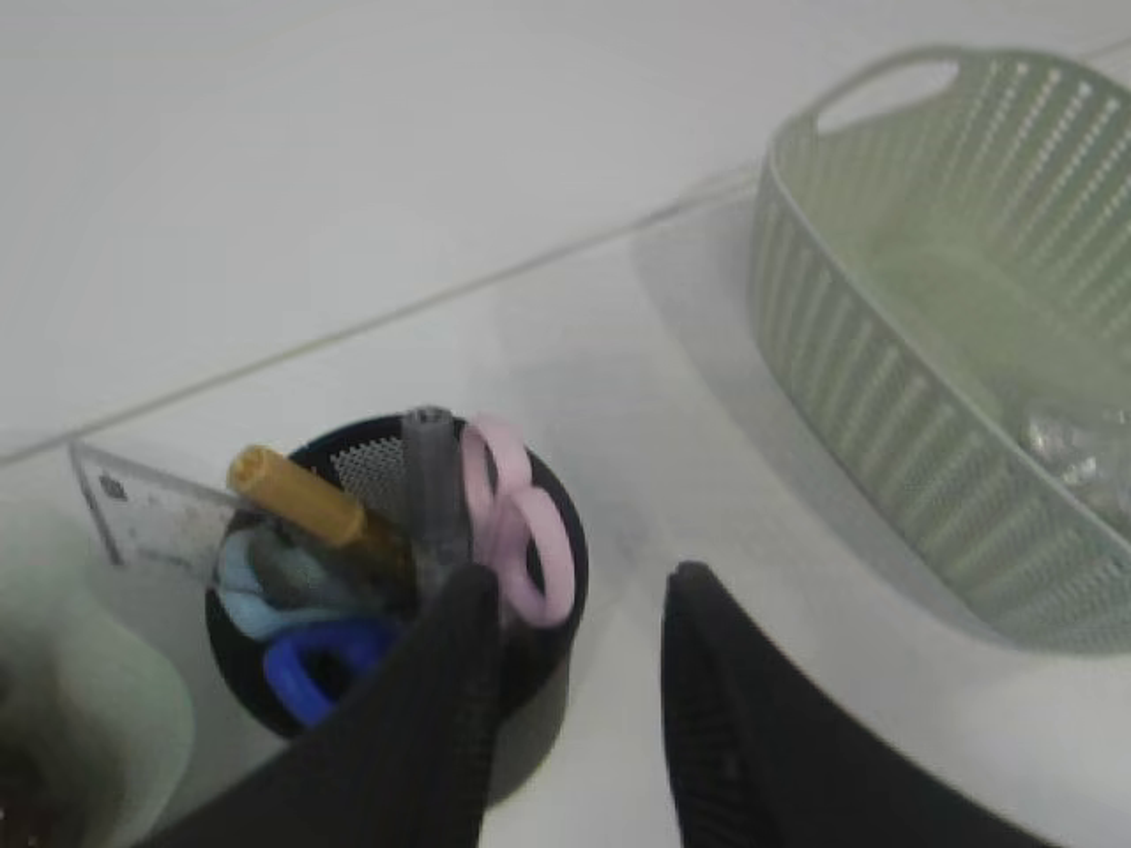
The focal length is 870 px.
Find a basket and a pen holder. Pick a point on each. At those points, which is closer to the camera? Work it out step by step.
Basket: at (882, 354), depth ≈ 26.1 cm
Pen holder: at (531, 679), depth ≈ 18.4 cm
Depths: 18.4 < 26.1
Answer: pen holder
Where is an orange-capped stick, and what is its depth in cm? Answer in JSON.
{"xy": [301, 506], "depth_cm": 19.4}
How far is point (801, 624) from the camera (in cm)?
29.5
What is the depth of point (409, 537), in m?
0.220
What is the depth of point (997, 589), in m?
0.269
